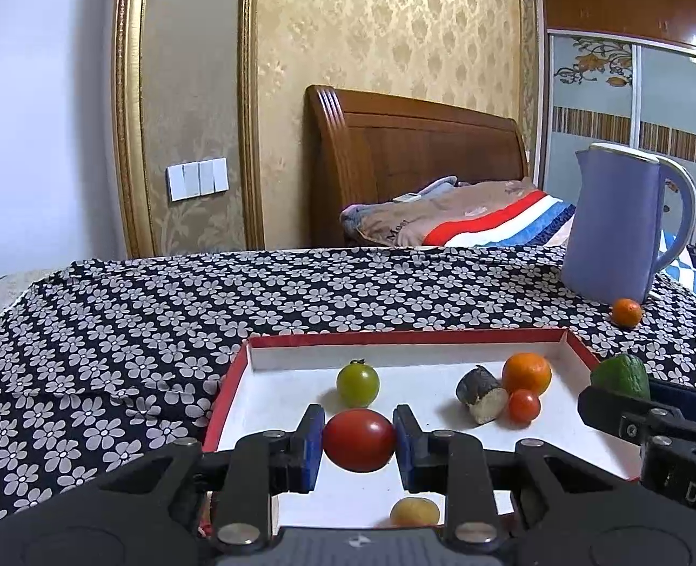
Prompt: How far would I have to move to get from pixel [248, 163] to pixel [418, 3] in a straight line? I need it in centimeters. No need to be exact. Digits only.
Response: 118

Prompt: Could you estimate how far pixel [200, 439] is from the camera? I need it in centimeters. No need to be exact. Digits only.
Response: 27

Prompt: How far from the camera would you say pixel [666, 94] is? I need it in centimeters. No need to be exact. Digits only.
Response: 230

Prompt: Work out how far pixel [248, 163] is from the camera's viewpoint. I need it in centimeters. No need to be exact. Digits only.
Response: 109

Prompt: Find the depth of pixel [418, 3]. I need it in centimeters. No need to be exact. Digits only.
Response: 150

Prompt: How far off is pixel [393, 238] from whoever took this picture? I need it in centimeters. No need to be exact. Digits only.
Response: 113

